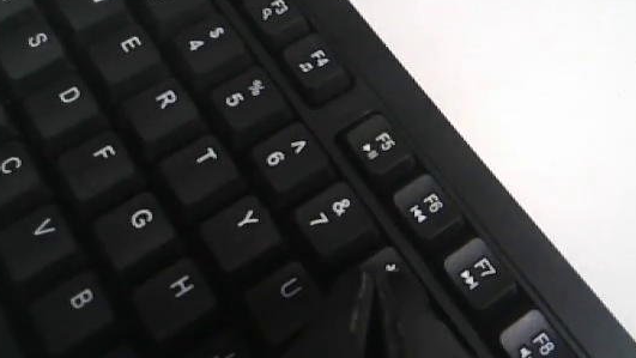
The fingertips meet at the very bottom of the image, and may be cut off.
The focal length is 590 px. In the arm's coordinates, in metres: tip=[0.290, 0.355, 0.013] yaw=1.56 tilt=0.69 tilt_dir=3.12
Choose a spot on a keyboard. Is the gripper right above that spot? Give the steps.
Keyboard: at (140, 156)
Where the gripper would land: (372, 348)
Error right in the picture ≈ -0.055 m
Error up in the picture ≈ 0.043 m
Picture right, in the arm's axes = (cos(yaw), sin(yaw)) = (cos(1.56), sin(1.56)) = (0.011, 1.000)
Picture up, in the arm's axes = (-sin(yaw), cos(yaw)) = (-1.000, 0.011)
Move = error right × picture right + error up × picture up = -0.055 × (0.011, 1.000) + 0.043 × (-1.000, 0.011) = (-0.044, -0.055) m
Target = tip + move = (0.290, 0.355) + (-0.044, -0.055) = (0.246, 0.300) m
Distance to move = √((-0.044)² + (-0.055)²) = 0.070 m
Lined up (within 0.02 m)? 0.070 ≥ 0.02, so no
